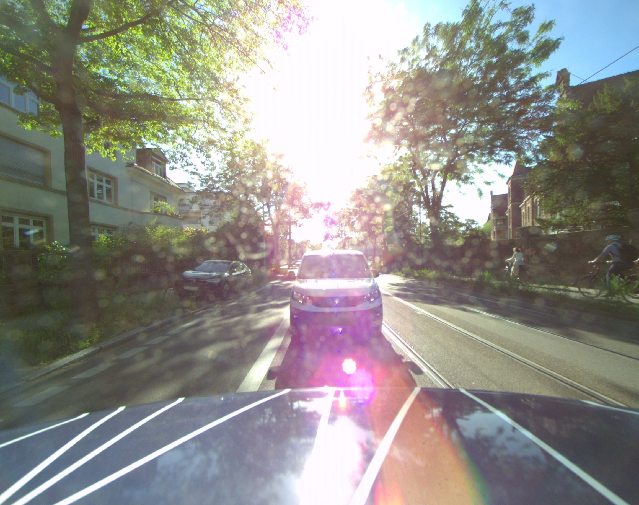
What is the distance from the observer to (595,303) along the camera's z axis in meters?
5.88

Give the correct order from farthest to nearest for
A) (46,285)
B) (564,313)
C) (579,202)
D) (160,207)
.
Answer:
1. (160,207)
2. (579,202)
3. (46,285)
4. (564,313)

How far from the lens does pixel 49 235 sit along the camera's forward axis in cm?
1318

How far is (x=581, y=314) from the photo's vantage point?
244 inches

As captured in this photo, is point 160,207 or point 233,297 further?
point 160,207

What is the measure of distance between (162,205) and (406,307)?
19657 millimetres

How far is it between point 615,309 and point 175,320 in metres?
11.4

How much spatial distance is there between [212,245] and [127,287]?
1239 centimetres

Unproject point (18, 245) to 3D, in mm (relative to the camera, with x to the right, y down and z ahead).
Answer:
(-13346, -287, 12008)

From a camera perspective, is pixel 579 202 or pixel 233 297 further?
pixel 579 202

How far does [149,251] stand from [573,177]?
2263 centimetres

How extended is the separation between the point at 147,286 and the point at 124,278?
1446 millimetres

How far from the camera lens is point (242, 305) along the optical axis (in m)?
9.79

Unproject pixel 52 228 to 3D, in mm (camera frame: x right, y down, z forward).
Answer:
(-13131, -1156, 13277)

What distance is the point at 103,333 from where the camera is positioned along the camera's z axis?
18.0ft

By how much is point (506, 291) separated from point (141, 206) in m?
23.1

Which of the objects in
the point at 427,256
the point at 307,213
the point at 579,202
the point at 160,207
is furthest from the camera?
the point at 307,213

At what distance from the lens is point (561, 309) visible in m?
6.77

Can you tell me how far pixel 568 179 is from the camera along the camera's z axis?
1249 cm

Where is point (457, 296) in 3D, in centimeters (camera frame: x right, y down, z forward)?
(596, 189, 1049)

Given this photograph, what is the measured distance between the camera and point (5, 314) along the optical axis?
22.9ft

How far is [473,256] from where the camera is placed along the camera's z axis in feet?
54.8

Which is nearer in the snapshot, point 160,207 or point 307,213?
point 160,207
